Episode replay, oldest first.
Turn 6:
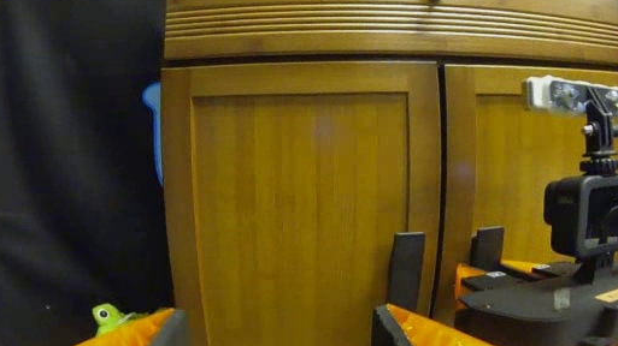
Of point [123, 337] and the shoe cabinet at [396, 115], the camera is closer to point [123, 337].
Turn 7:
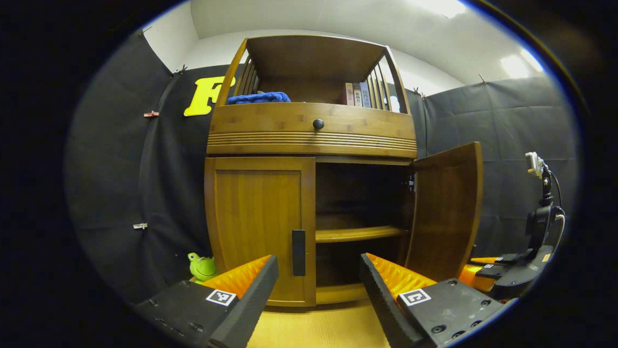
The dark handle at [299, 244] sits 14.8 inches from the camera.
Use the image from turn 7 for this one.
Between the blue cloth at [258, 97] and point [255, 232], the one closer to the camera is point [255, 232].
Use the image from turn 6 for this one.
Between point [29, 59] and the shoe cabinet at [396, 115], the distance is 31.0 inches.
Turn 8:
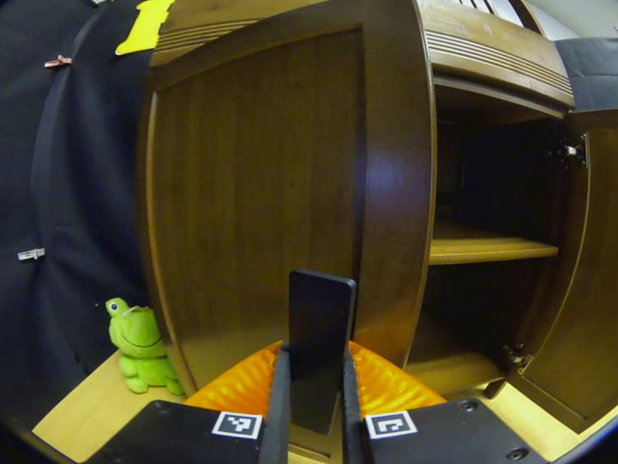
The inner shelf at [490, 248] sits 12.1 inches from the camera.
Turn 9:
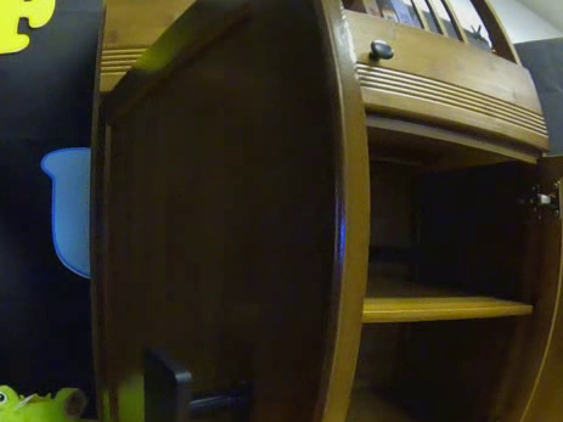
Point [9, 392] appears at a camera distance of 14.9 inches.
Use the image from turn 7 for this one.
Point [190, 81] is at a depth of 28.4 inches.
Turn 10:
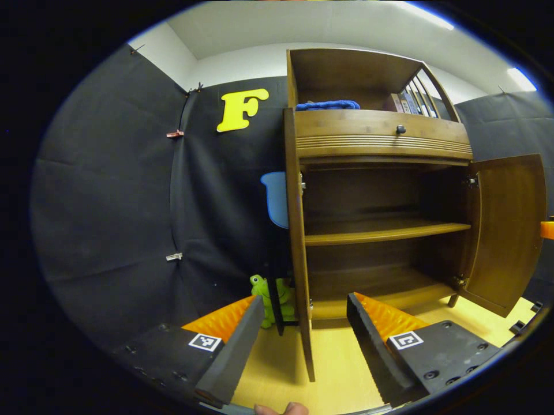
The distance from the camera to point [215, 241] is 38.1 inches.
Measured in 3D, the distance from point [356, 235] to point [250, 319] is 16.1 inches.
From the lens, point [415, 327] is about 2.4 inches away.
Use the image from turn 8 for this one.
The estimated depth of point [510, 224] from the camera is 15.7 inches.
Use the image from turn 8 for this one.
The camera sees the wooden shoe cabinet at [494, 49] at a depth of 8.1 inches.
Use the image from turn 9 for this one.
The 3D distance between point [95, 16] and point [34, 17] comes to 6.0 inches.
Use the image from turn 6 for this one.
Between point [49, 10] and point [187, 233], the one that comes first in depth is point [187, 233].
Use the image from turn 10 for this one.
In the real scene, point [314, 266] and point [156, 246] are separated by 30.6 inches, point to point.
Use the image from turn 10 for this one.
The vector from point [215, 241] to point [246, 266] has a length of 9.2 inches.
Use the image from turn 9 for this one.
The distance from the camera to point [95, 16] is 30.3 inches.
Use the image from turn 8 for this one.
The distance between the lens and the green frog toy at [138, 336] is 15.8 inches.
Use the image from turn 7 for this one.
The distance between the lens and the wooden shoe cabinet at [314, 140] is 15.7 inches.
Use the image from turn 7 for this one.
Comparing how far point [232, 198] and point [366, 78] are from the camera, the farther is point [366, 78].
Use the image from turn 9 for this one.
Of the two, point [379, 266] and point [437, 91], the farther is point [379, 266].
